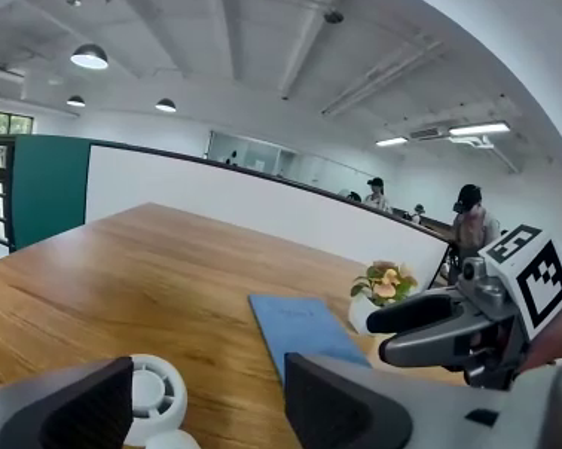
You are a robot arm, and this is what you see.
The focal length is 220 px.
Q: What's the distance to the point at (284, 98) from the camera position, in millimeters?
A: 5843 millimeters
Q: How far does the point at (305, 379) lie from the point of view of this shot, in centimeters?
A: 7.5 centimeters
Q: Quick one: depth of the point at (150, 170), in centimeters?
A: 82.9 centimeters
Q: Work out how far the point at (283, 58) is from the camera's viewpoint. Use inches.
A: 173.8 inches
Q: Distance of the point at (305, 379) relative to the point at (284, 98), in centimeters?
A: 671.8 centimeters
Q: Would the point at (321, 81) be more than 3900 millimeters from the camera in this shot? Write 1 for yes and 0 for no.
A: 1
